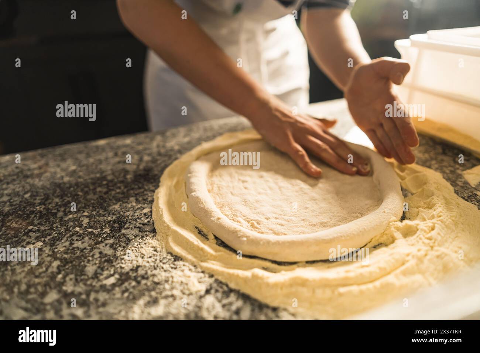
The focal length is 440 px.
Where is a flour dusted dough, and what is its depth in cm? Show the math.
Pixel: (291, 203)
Opposite edges: (187, 195), (401, 211)
Size in pixels = √((401 − 187)² + (211 − 195)²) = 215 px
Physical size ≈ 30.0 cm
Distance from the camera = focal length × physical size / size in pixels = 440 × 30.0 / 215 = 61.4 cm
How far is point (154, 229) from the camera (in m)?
0.602
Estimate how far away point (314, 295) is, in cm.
49.6
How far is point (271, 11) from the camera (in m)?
0.864
